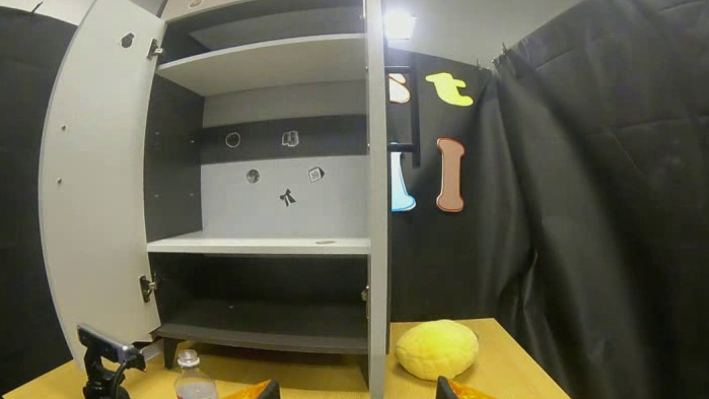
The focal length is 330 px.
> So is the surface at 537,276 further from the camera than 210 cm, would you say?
Nope.
